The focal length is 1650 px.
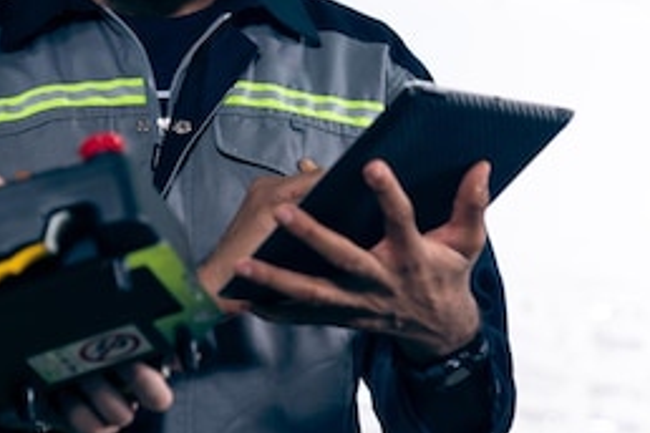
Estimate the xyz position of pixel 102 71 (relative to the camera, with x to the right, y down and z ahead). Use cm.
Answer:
(-27, -17, 196)

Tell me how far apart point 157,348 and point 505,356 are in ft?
1.99

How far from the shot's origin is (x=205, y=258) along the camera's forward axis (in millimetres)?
1795

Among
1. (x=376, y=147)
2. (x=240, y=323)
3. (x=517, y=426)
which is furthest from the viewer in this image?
(x=517, y=426)

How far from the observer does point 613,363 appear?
3.53 metres

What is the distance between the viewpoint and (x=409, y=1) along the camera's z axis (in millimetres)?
3633

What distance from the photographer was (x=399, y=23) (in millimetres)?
3617

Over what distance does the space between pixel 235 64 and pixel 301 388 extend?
15.5 inches

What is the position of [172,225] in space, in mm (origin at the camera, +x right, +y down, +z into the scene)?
(-118, 7, 1277)

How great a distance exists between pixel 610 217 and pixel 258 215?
6.93 ft

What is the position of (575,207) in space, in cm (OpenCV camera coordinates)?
(54, -2, 362)

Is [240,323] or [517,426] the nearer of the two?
[240,323]

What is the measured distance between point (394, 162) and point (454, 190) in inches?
5.1

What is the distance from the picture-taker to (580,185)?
3647mm

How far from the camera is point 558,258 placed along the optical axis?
140 inches

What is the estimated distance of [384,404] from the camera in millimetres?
1924

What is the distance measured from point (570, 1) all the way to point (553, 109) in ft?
7.31

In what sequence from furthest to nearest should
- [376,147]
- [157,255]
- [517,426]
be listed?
[517,426], [376,147], [157,255]

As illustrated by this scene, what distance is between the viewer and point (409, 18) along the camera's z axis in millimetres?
3622

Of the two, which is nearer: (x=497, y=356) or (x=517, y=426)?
(x=497, y=356)

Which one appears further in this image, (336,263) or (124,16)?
(124,16)

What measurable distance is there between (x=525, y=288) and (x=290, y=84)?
1.61 meters

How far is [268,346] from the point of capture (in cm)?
187
